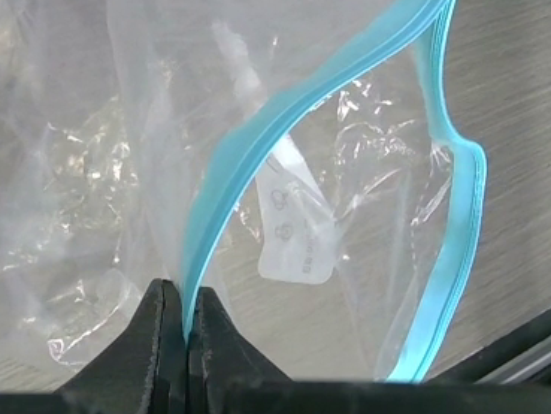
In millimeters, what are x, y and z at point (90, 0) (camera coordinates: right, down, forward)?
(-89, -99, 274)

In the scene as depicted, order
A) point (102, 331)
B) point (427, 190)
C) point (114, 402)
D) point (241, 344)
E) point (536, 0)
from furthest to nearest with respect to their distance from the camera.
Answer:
point (536, 0)
point (427, 190)
point (102, 331)
point (241, 344)
point (114, 402)

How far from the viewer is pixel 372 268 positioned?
0.392m

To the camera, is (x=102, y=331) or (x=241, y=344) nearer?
(x=241, y=344)

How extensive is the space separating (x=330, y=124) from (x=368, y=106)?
1.11 inches

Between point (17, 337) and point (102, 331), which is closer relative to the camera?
point (17, 337)

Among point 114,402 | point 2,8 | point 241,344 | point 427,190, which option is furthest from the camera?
point 427,190

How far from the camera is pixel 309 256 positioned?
0.365 metres

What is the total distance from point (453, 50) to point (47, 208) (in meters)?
0.283

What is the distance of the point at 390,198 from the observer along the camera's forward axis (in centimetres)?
38.7

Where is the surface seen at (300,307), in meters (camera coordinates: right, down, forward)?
(0.015, 0.063, 0.373)

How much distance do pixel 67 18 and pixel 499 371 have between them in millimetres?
425

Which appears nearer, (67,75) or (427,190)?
(67,75)

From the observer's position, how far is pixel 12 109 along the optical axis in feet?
0.861

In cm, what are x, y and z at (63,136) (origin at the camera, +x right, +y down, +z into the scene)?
(-10.3, -3.4, 27.6)

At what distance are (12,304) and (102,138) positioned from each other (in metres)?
0.094

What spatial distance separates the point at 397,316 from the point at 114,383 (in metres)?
0.344

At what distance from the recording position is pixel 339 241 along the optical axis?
1.227 ft

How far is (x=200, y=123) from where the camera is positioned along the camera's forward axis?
311 mm

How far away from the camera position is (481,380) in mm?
491

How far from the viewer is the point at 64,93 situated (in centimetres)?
27.4

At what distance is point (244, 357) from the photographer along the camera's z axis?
0.096m

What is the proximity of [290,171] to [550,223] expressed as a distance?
0.854 ft
